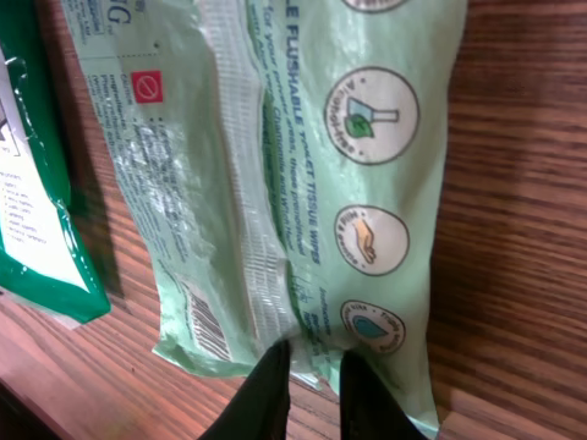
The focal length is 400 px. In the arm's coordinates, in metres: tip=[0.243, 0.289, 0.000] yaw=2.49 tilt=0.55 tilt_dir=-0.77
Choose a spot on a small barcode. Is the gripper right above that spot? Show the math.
Small barcode: at (209, 334)
Where the gripper would land: (321, 357)
Offset right in the image ≈ -0.038 m
Offset up in the image ≈ -0.008 m, ignoring height (the point only appears above the landing spot because of the viewpoint)
Image right, in the arm's axes = (cos(yaw), sin(yaw)) = (cos(2.49), sin(2.49)) = (-0.795, 0.606)
Image up, in the arm's axes = (-sin(yaw), cos(yaw)) = (-0.606, -0.795)
Move = offset right · image right + offset up · image up = -0.038 · (-0.795, 0.606) + (-0.008) · (-0.606, -0.795) = (0.035, -0.017) m
Goal = tip + move = (0.243, 0.289) + (0.035, -0.017) = (0.278, 0.272) m
Distance to move = √(0.035² + (-0.017)²) = 0.039 m
Lined up (within 0.02 m)? 0.039 ≥ 0.02, so no
